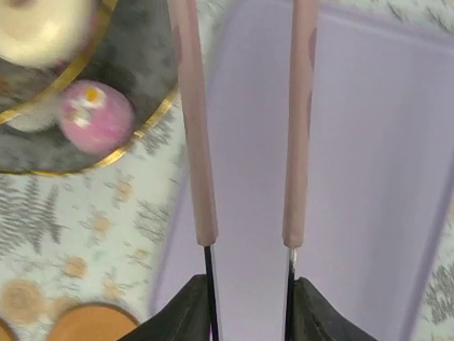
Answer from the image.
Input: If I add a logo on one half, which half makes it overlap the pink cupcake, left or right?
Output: left
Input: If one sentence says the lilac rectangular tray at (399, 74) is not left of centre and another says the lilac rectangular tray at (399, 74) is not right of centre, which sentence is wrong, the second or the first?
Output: the second
